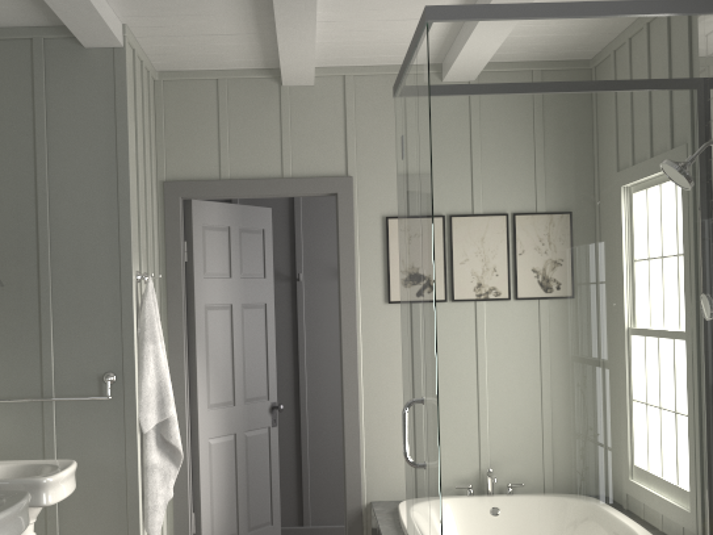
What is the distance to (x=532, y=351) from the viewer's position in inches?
131

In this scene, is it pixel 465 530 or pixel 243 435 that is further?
pixel 243 435

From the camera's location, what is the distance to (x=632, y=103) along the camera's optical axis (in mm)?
3357

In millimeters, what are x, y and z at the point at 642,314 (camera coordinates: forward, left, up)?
(3338, -815, -136)

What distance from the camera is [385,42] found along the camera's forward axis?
5.69 m

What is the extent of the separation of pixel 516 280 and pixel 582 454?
20.8 inches

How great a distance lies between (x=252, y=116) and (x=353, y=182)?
0.64 m

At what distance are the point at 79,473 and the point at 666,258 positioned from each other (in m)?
2.89

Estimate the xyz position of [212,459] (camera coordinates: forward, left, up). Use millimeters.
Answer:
(6267, 788, -1045)

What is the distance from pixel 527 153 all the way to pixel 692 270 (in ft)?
1.89

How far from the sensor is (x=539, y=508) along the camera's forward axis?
3.31m

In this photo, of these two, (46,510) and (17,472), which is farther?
(46,510)

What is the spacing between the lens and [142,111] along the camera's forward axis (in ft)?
18.6

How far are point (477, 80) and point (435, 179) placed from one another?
305mm

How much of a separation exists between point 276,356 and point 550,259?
4309 millimetres

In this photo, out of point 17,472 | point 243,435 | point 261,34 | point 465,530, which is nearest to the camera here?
point 465,530

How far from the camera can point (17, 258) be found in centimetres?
510

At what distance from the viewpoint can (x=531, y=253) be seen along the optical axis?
3.33 meters

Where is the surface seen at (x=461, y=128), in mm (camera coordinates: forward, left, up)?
(3334, -299, 395)

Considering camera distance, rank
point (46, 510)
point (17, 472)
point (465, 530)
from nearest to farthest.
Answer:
point (465, 530), point (17, 472), point (46, 510)

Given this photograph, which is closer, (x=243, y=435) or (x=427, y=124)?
(x=427, y=124)

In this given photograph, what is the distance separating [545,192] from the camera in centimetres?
334

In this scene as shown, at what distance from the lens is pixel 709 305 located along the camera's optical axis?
3348mm
